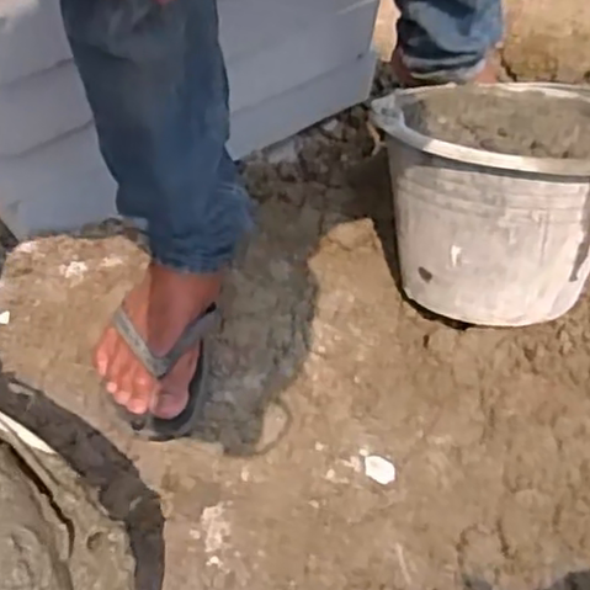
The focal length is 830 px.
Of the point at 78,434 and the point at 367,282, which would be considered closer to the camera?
the point at 78,434

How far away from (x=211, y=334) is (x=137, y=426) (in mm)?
135

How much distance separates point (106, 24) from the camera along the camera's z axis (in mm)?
588

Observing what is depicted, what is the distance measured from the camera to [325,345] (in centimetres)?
87.2

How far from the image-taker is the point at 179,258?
789 mm

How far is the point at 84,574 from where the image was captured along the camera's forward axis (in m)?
0.489

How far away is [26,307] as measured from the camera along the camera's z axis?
2.933 feet

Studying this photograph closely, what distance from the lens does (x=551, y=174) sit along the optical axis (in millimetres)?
721

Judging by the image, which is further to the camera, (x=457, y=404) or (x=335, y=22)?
(x=335, y=22)

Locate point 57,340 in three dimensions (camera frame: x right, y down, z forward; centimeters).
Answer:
(-24.5, 4.7, 84.2)

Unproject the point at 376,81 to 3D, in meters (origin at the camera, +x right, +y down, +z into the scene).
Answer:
(0.122, -0.321, 1.270)

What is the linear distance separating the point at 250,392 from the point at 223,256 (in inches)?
5.30

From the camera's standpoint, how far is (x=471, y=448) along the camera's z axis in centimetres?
79.2

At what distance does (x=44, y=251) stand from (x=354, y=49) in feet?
1.626

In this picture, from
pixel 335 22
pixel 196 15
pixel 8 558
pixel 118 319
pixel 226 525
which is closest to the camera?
pixel 8 558

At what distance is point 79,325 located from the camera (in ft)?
2.791

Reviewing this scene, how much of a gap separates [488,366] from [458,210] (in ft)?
0.535

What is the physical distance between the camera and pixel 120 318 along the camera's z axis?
2.637ft

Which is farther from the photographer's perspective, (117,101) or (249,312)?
(249,312)

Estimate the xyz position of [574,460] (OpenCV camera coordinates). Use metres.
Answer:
(0.253, 0.150, 0.764)

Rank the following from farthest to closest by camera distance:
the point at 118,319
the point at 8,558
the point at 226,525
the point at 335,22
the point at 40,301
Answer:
1. the point at 335,22
2. the point at 40,301
3. the point at 118,319
4. the point at 226,525
5. the point at 8,558

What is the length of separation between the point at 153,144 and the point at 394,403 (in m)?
0.361

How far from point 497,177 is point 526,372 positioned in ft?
0.674
